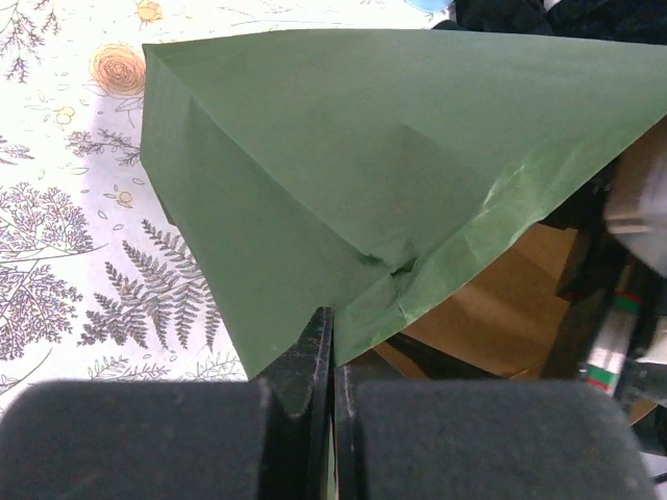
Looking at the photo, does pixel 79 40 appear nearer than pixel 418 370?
No

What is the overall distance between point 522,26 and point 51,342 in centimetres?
52.6

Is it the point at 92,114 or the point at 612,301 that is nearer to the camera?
the point at 612,301

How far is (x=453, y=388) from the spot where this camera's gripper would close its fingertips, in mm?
117

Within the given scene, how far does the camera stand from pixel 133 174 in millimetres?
312

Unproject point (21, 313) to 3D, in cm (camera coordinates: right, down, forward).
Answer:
(-18.5, 3.7, 26.6)

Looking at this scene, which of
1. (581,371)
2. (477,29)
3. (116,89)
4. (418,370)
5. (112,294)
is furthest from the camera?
(477,29)

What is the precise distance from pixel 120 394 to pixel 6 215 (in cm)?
30.0

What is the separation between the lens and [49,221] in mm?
282

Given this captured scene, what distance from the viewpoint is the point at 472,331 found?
0.626 ft

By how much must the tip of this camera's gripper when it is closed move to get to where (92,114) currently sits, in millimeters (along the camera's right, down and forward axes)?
(-164, -112, 156)

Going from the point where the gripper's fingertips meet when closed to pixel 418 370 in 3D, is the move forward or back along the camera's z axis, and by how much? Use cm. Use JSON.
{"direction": "forward", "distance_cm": 4.0}

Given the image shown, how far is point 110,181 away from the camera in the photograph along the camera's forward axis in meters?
0.303

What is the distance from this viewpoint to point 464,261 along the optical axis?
10.2 centimetres

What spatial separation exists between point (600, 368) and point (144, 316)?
0.266m

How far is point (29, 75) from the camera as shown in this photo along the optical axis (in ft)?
0.951

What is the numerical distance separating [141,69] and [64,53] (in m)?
0.048

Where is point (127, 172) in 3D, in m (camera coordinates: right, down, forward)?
(-0.141, -0.053, 0.310)

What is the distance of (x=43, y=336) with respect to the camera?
27.0cm

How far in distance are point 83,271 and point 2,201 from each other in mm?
61

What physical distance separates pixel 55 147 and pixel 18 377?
144mm

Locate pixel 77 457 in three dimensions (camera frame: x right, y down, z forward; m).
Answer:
(-0.018, 0.014, 0.031)

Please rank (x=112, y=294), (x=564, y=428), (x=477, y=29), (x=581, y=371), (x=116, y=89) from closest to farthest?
(x=564, y=428) < (x=581, y=371) < (x=112, y=294) < (x=116, y=89) < (x=477, y=29)

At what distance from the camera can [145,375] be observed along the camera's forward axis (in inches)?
11.56

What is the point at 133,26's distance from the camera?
1.080ft

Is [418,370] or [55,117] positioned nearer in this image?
[418,370]

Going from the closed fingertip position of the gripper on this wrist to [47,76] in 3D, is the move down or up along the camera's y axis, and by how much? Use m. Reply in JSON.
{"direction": "up", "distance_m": 0.134}
